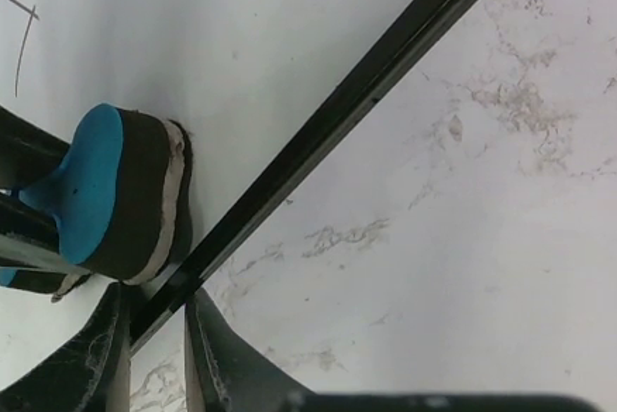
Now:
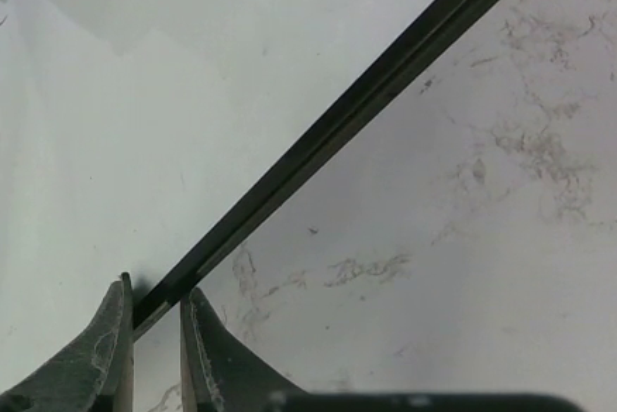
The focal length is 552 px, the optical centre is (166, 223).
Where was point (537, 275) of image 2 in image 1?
[518, 232]
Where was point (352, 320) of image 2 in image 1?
[332, 290]
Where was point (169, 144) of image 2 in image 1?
hidden
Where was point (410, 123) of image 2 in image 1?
hidden
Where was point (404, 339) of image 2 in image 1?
[386, 306]
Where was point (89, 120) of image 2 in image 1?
[38, 100]
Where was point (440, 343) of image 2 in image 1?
[422, 308]
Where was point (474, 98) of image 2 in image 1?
[447, 52]
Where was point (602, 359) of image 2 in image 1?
[587, 313]
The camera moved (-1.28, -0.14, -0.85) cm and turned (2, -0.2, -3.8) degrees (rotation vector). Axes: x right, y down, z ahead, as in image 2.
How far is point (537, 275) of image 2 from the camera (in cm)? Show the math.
Match in image 1: (518, 232)
Lens distortion: small
Without the rotation = (518, 232) rotated by (-2, 0.2, 3.8) degrees = (519, 275)
Parallax in x = 519 - 537 = -18 px
Pixels from centre = 519 - 166 = 353 px
Depth = (focal length * move right - pixels from centre * move ahead) / parallax = (552 * (-1.28) - 353 * (-0.85)) / (-18) = (-706.56 - (-300.05)) / (-18) = -406.51 / (-18) = 22.6 cm
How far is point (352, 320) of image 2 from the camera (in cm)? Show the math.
Match in image 1: (332, 290)
Lens distortion: small
Without the rotation = (332, 290) rotated by (-2, 0.2, 3.8) degrees = (329, 321)
Parallax in x = 329 - 352 = -23 px
Pixels from centre = 329 - 166 = 163 px
Depth = (focal length * move right - pixels from centre * move ahead) / parallax = (552 * (-1.28) - 163 * (-0.85)) / (-23) = (-706.56 - (-138.55)) / (-23) = -568.01 / (-23) = 24.7 cm
